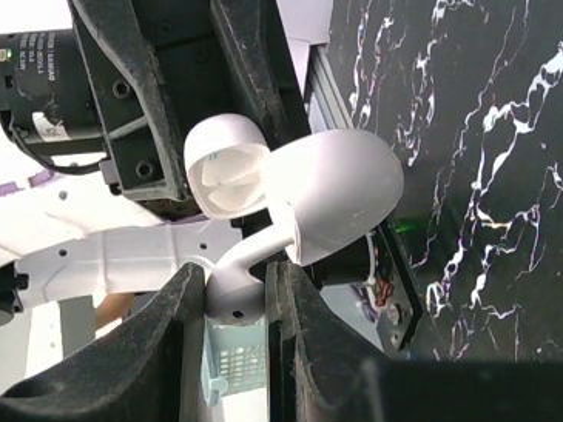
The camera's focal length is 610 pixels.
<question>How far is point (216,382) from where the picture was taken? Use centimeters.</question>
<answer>~107.2 centimetres</answer>
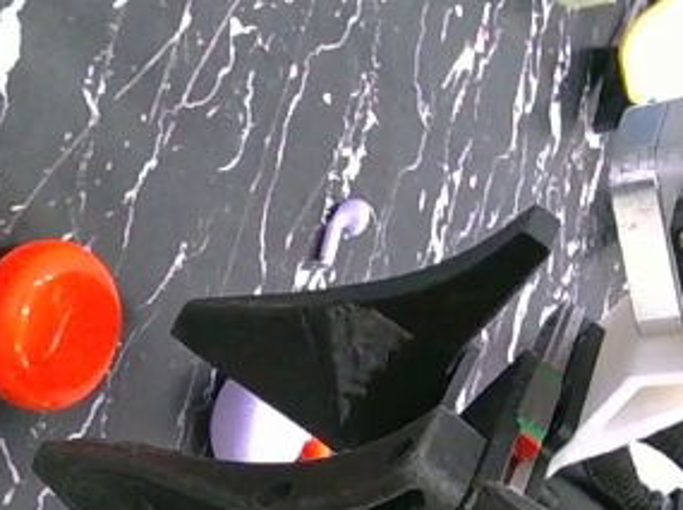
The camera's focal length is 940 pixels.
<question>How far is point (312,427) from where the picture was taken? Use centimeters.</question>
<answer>~30.6 centimetres</answer>
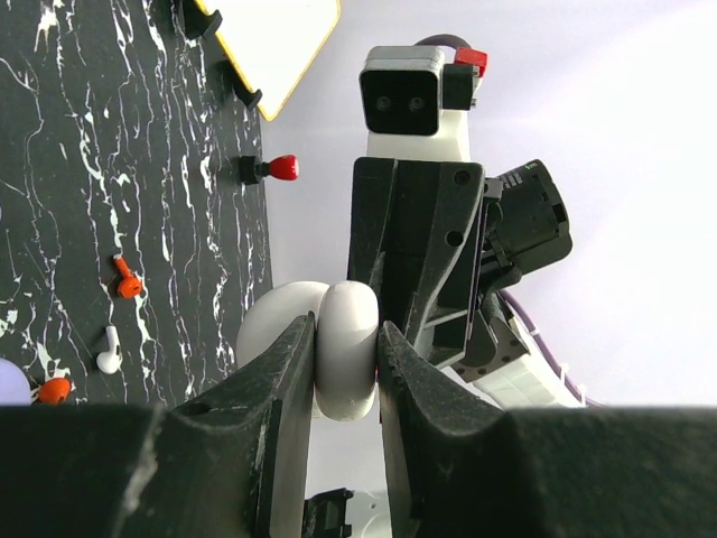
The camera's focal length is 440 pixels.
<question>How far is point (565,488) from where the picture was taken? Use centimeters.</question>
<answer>~3.0 centimetres</answer>
